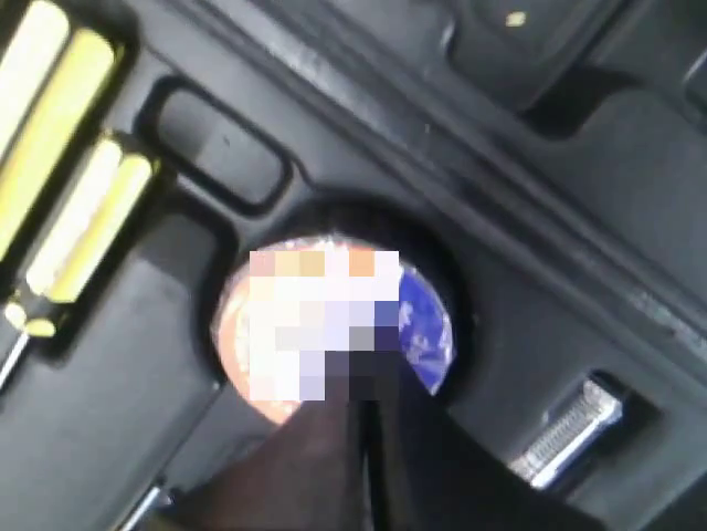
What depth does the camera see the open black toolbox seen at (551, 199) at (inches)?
4.2 in.
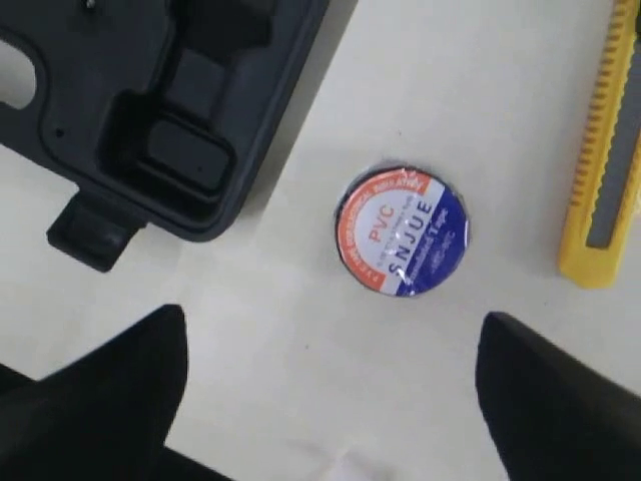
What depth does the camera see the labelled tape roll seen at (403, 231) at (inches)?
7.8 in.
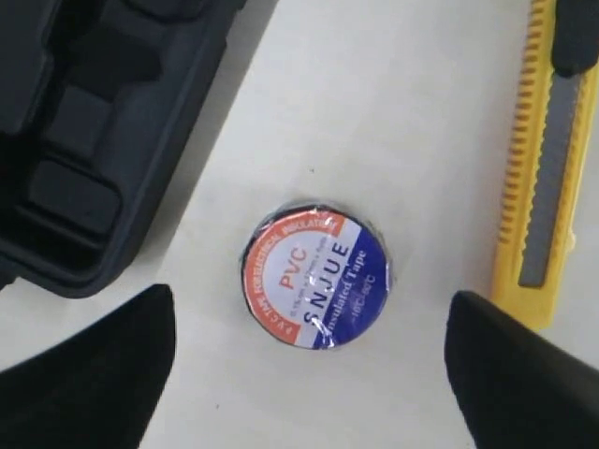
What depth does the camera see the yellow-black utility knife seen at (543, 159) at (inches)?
6.3 in.
